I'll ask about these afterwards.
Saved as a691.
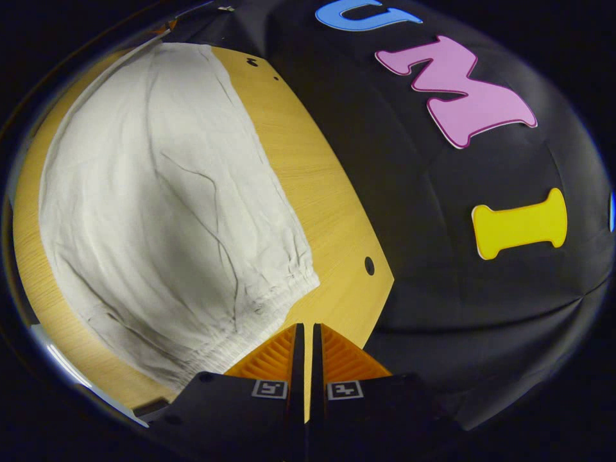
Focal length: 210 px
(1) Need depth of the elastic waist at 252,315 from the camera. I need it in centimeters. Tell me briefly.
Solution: Looks like 21.4 cm.
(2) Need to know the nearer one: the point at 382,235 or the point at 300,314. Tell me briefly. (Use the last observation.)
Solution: It looks like the point at 300,314 is nearer.
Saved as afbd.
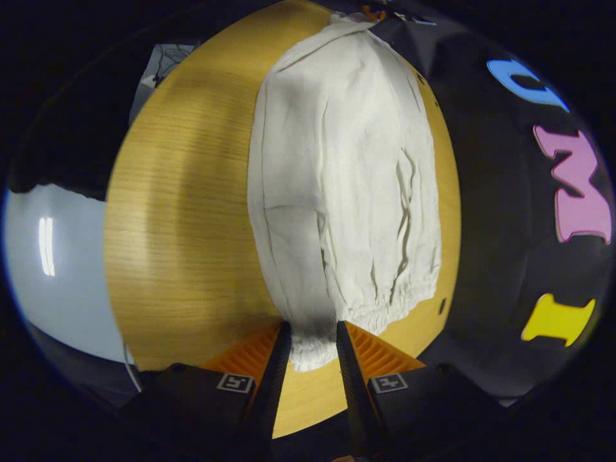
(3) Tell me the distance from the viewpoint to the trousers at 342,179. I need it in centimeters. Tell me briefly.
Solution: Close to 14.9 cm.
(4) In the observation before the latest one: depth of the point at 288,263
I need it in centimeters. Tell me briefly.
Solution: About 29.1 cm from the camera.
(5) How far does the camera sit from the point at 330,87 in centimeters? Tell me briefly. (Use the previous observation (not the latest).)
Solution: It's about 48.6 cm away.
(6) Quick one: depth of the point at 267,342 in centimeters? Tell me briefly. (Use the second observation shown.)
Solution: Maybe 9.8 cm.
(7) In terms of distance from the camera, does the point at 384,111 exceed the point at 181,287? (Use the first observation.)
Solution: Yes
